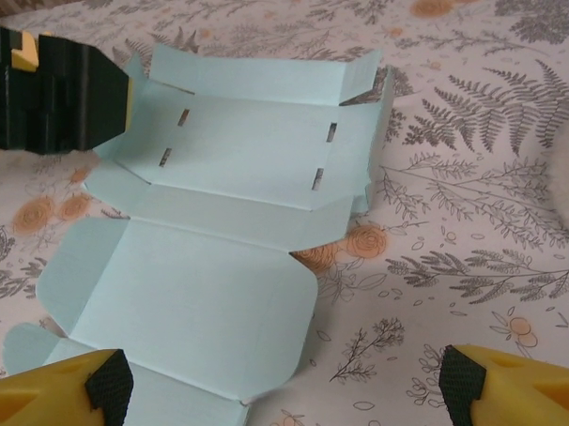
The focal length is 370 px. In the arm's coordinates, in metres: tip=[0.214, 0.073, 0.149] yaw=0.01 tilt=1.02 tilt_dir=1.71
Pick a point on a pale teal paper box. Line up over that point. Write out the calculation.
Pale teal paper box: pixel (239, 168)
Where the gripper would land: (333, 414)
Offset right in the image ≈ -0.062 m
Offset up in the image ≈ 0.192 m
Image right, in the arm's axes = (cos(yaw), sin(yaw)) = (cos(0.01), sin(0.01)) = (1.000, 0.010)
Image up, in the arm's axes = (-sin(yaw), cos(yaw)) = (-0.010, 1.000)
Move = offset right * image right + offset up * image up = -0.062 * (1.000, 0.010) + 0.192 * (-0.010, 1.000) = (-0.064, 0.191) m
New position = tip + move = (0.214, 0.073) + (-0.064, 0.191) = (0.150, 0.264) m
Distance to move = sqrt((-0.064)^2 + 0.191^2) = 0.201 m
Already lined up (within 0.02 m)? 0.201 >= 0.02, so no
